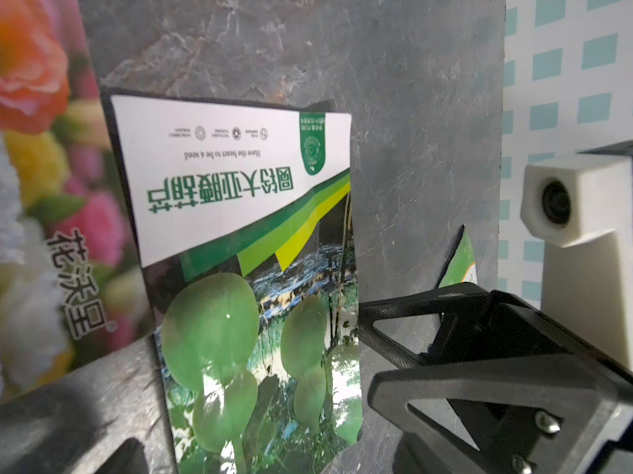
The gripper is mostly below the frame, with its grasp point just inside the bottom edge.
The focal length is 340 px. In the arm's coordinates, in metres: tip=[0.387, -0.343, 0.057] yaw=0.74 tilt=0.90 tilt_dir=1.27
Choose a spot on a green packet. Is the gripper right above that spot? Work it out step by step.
Green packet: pixel (235, 175)
Spot straight below the gripper: (186, 413)
Error right in the picture: about 0.022 m
Error up in the picture: about 0.082 m
Picture right, in the arm's axes = (cos(yaw), sin(yaw)) = (cos(0.74), sin(0.74)) = (0.738, 0.674)
Picture up, in the arm's axes = (-sin(yaw), cos(yaw)) = (-0.674, 0.738)
Move = error right * picture right + error up * picture up = 0.022 * (0.738, 0.674) + 0.082 * (-0.674, 0.738) = (-0.039, 0.075) m
New position = tip + move = (0.387, -0.343) + (-0.039, 0.075) = (0.348, -0.268) m
Length of the move = sqrt((-0.039)^2 + 0.075^2) = 0.085 m
Lined up (within 0.02 m)? 0.085 >= 0.02, so no
